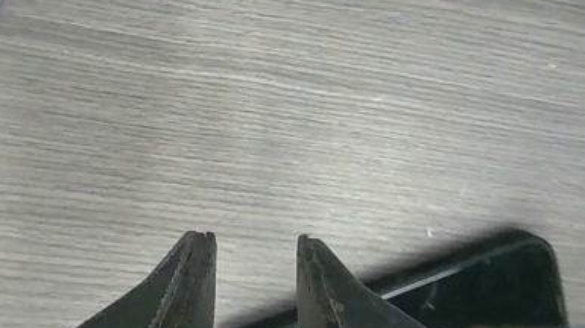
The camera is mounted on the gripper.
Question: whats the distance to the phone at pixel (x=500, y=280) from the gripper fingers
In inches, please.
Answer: Approximately 5.6in

